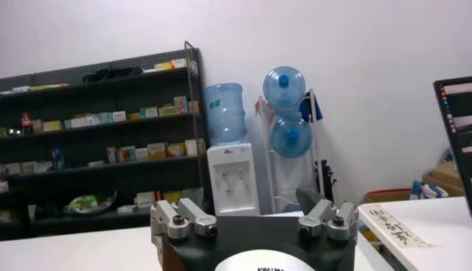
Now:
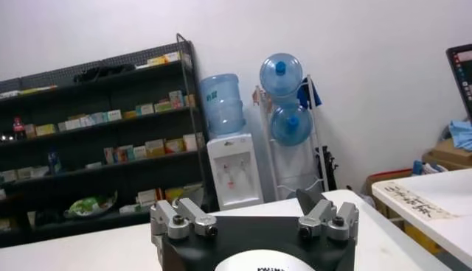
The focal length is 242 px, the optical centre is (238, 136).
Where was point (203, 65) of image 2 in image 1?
[209, 72]
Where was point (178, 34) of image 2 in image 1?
[186, 42]
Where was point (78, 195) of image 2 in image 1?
[78, 192]
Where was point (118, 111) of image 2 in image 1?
[123, 112]
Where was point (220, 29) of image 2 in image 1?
[228, 39]
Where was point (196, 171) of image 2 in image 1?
[195, 176]
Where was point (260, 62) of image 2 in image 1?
[265, 74]
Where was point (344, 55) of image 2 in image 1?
[348, 71]
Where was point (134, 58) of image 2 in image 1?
[142, 62]
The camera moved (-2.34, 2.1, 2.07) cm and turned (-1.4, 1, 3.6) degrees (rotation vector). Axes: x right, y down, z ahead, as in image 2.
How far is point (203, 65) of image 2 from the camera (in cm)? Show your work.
Same point in image 1: (209, 72)
Lens distortion: small
Corrected for the turn = (209, 72) rotated by (1.4, -1, -3.6) degrees = (200, 68)
Parallax in x = 200 - 203 = -3 px, too small to triangulate
Depth by eye ≈ 192.1 cm
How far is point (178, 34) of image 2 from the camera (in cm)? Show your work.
Same point in image 1: (186, 42)
Lens distortion: small
Corrected for the turn = (186, 42) rotated by (1.4, -1, -3.6) degrees = (175, 38)
Parallax in y = 38 - 34 = 4 px, too small to triangulate
Depth by eye ≈ 165.0 cm
